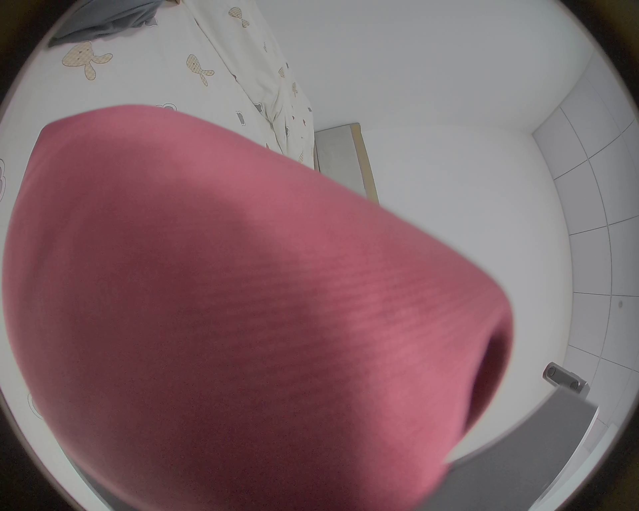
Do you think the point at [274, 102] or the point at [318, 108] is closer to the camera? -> point at [274, 102]
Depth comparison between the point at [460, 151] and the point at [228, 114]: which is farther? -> point at [460, 151]
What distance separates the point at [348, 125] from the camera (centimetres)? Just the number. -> 118.4
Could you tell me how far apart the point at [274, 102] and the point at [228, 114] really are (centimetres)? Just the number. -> 23.6
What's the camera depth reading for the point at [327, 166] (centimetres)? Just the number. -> 119.7
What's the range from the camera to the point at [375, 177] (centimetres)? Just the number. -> 126.5
